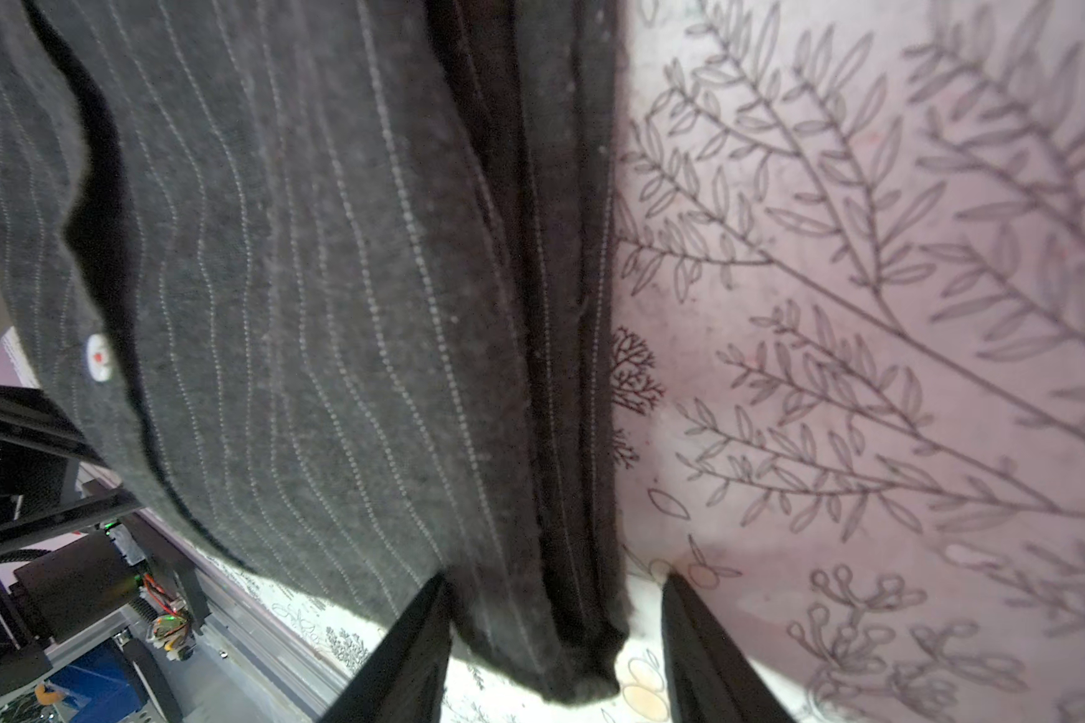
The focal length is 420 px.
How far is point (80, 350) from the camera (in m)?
0.11
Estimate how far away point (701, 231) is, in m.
0.07
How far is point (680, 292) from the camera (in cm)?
7.5
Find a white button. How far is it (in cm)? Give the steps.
Location: (99, 359)
Endpoints: (99, 334), (99, 381)
Size in pixels = 381 − 334 = 47 px
Actual size ≈ 1.2 cm
Depth = focal length × actual size ÷ size in pixels = 420 × 1.2 ÷ 47 = 10.7 cm
